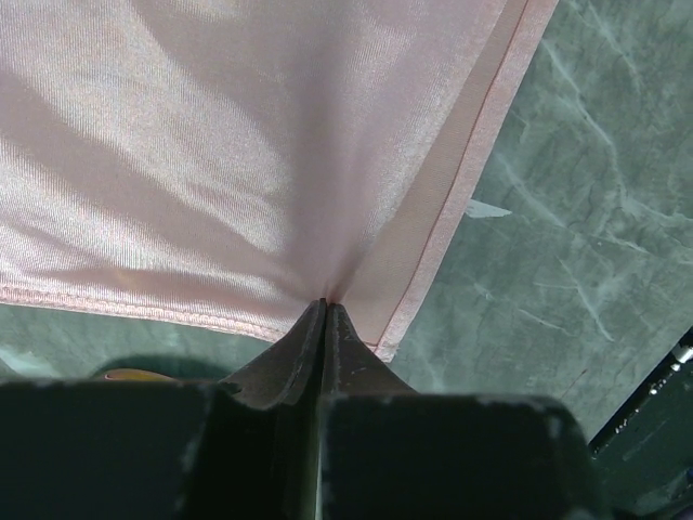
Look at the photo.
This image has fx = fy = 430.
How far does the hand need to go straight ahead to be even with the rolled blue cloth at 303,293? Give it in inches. I can't find the rolled blue cloth in this picture.
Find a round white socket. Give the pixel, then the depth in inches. I can't find the round white socket in this picture.
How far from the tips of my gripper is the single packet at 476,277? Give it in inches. No single packet in view, so I can't say.
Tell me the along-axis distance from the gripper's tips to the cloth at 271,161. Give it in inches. About 1.1 inches.
